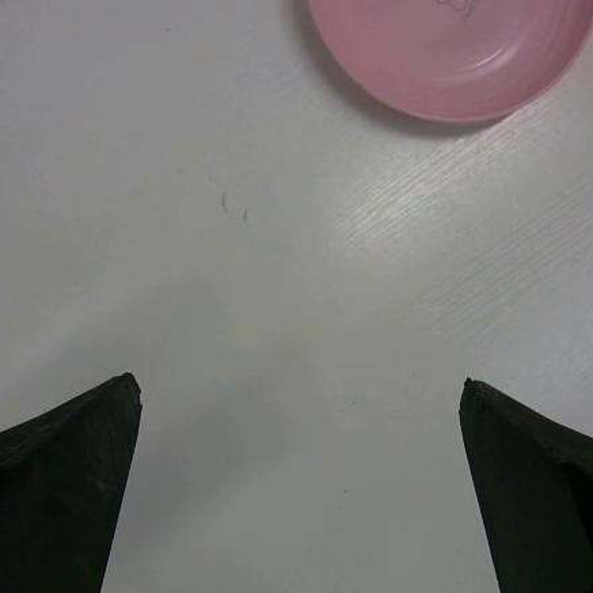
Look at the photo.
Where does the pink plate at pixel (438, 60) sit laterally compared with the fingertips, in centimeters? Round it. 8 cm right.
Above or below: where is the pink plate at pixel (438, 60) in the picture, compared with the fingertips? Above.
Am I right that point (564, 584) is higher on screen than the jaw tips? No.
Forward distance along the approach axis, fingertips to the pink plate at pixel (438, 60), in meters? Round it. 0.29 m.
